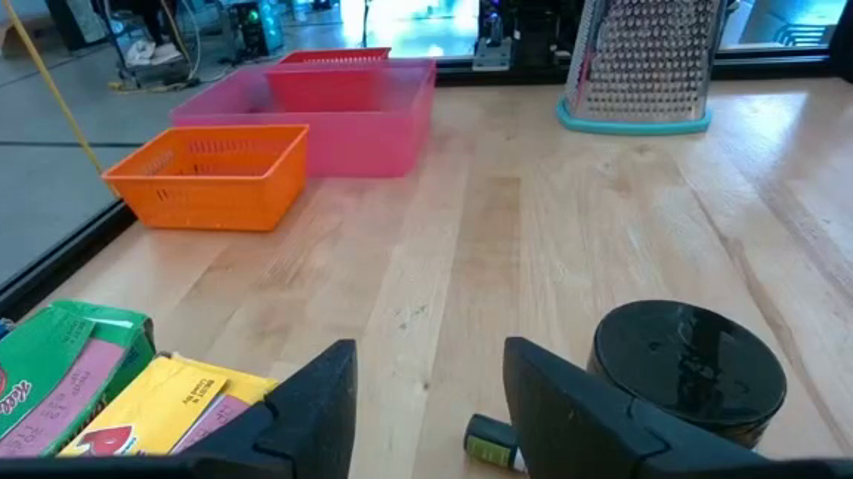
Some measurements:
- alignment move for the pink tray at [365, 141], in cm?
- Left: 2.8 centimeters / up: 1.7 centimeters
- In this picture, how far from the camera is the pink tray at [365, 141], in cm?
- 44.7 centimeters
